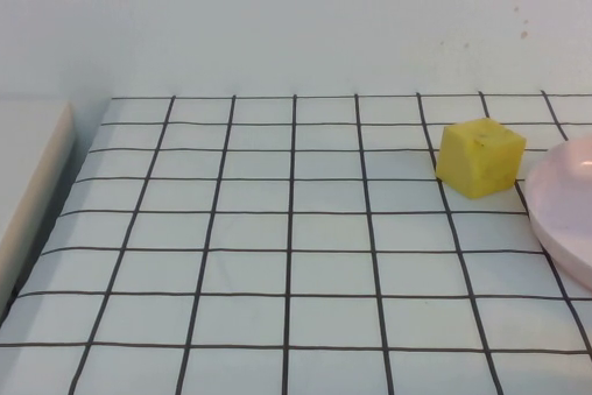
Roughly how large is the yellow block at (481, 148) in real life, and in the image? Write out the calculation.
Actual span ≈ 6.1 cm
Endpoints: (468, 198), (490, 118)
Span in pixels = √((490 − 468)² + (198 − 118)²) = 83 px
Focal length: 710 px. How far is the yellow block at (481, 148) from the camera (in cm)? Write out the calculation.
Distance = focal length × actual span / span in pixels = 710 × 6.1 / 83 = 52.2 cm
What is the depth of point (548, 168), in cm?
52.1
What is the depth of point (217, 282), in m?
0.453
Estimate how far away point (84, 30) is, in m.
0.607
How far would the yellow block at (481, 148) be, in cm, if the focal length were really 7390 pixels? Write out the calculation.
Distance = focal length × actual span / span in pixels = 7390 × 6.1 / 83 = 543.1 cm
